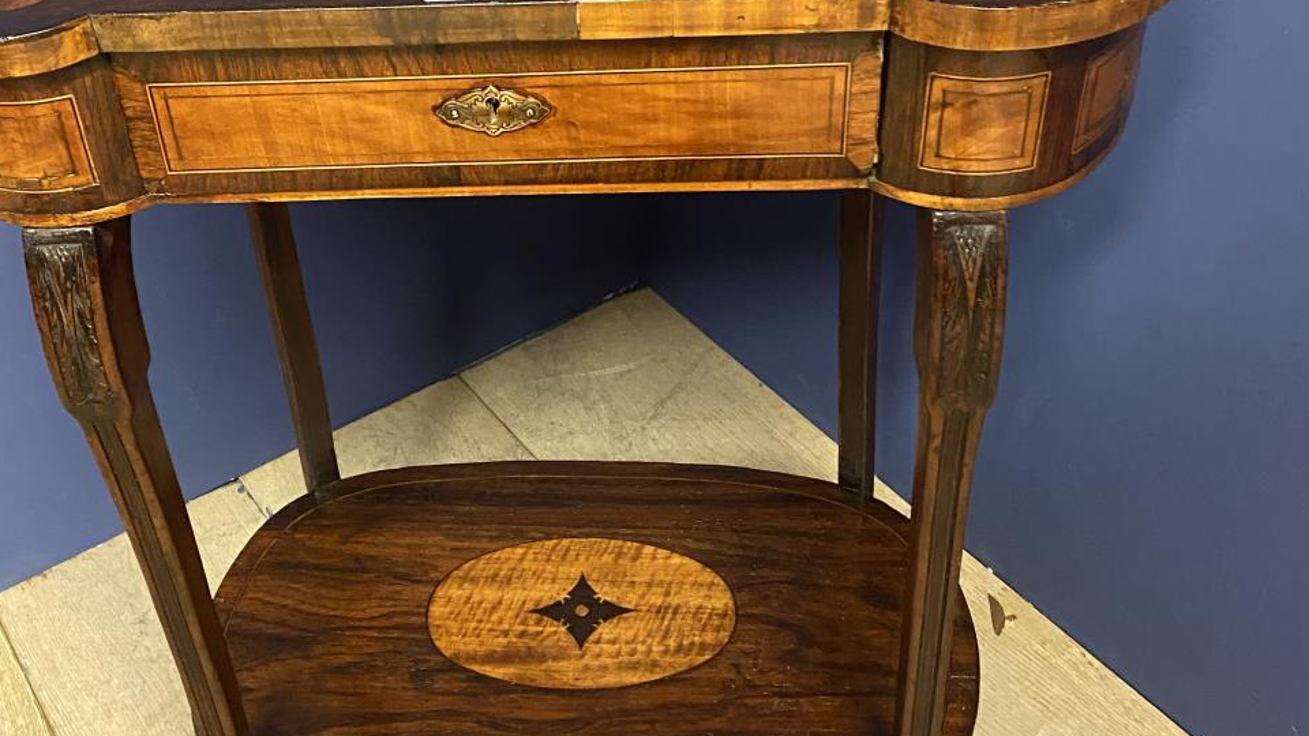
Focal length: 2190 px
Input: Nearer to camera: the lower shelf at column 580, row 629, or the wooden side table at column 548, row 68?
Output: the wooden side table
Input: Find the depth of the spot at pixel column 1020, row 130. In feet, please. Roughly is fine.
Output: 3 feet
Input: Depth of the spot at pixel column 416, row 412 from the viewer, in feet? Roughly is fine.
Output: 6 feet
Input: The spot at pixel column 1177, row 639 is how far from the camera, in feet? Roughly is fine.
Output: 5 feet
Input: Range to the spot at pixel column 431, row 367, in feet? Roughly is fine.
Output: 6 feet
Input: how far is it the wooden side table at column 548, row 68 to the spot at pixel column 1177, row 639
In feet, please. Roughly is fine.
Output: 2 feet
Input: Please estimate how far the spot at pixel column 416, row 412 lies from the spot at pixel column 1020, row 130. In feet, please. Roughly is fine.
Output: 3 feet
